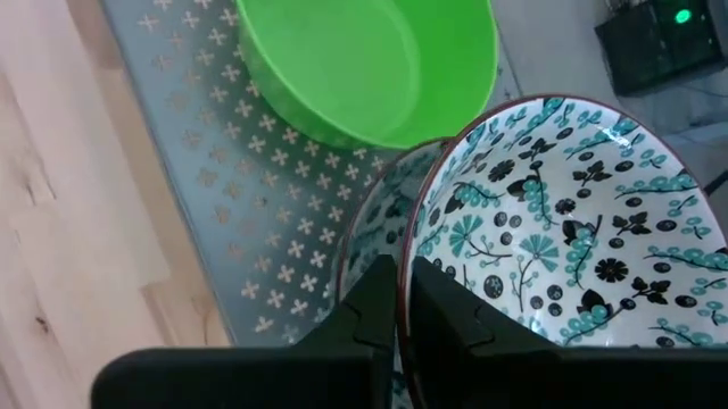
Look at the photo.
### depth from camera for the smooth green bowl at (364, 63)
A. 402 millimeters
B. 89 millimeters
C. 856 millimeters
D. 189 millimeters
D. 189 millimeters

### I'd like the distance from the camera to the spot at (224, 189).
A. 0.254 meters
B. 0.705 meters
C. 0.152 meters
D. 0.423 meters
C. 0.152 meters

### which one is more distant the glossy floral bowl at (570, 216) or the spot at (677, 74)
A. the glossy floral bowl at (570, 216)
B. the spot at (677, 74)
B. the spot at (677, 74)

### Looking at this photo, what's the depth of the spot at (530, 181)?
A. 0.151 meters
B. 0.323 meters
A. 0.151 meters

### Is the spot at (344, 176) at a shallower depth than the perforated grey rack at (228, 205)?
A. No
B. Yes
A. No

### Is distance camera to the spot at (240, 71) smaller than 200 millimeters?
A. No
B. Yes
B. Yes

